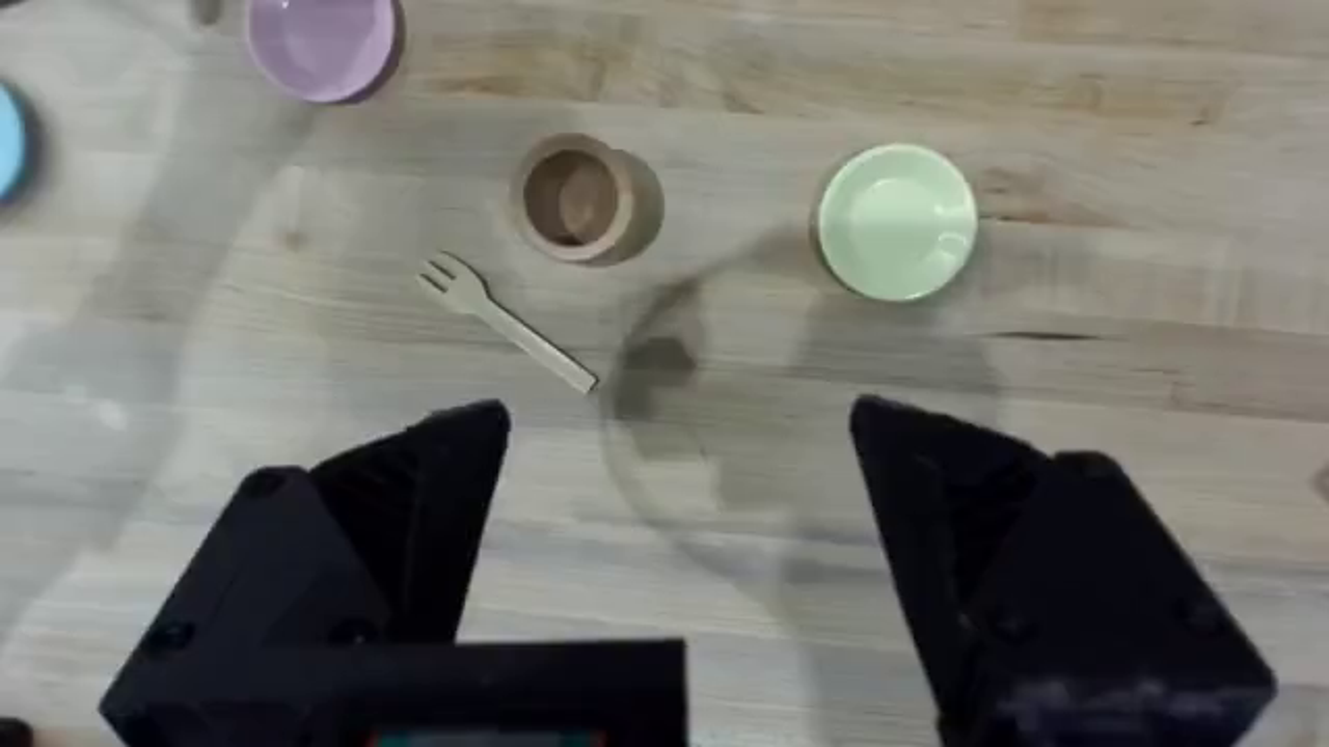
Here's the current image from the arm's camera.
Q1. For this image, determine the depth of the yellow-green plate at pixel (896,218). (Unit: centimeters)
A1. 39.3 cm.

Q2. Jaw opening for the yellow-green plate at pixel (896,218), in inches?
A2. 3.2 in.

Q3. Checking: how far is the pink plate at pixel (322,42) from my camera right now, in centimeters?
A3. 40.0 cm.

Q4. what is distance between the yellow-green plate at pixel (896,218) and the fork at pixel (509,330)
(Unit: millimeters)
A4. 213 mm.

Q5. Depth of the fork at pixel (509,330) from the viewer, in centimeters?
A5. 41.2 cm.

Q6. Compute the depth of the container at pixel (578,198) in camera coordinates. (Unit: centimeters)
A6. 39.4 cm.

